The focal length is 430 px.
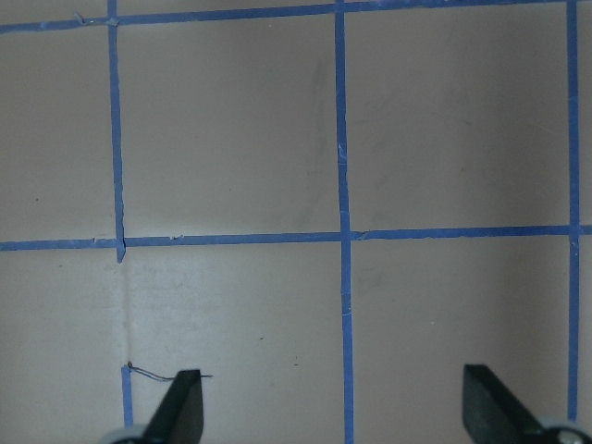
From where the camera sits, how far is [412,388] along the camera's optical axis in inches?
18.31

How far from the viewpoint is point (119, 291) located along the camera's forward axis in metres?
0.476

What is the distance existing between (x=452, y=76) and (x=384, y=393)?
0.345 m

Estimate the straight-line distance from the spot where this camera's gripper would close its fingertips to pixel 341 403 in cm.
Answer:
34.3

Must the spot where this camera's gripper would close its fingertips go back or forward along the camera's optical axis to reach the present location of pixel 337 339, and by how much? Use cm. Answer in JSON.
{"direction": "forward", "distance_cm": 30.7}

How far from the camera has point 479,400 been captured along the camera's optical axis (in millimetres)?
132

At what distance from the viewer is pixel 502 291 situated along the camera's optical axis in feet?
1.492

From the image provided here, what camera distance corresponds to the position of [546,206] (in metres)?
0.448

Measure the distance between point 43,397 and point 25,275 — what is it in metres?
0.141

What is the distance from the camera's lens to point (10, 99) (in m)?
0.471

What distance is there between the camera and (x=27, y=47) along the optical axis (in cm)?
46.7

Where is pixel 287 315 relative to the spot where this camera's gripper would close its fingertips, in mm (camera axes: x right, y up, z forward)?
(-23, -44, 308)

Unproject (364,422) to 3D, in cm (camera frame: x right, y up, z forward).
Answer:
(7.3, -21.9, 47.0)

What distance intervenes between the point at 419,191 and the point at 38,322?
44.6 centimetres

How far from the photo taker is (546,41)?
1.440ft

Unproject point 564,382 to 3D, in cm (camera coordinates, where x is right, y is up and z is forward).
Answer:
(28.5, -17.1, 45.6)

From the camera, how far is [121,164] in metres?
0.469

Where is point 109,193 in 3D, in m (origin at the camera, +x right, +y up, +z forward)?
(-0.206, 0.031, 0.471)

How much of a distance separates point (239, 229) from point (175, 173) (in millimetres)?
92

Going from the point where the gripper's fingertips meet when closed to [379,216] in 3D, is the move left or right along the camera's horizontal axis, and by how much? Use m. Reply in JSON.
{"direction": "right", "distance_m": 0.075}

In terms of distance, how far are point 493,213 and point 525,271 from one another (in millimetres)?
71

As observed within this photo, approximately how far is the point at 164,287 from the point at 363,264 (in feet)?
0.721
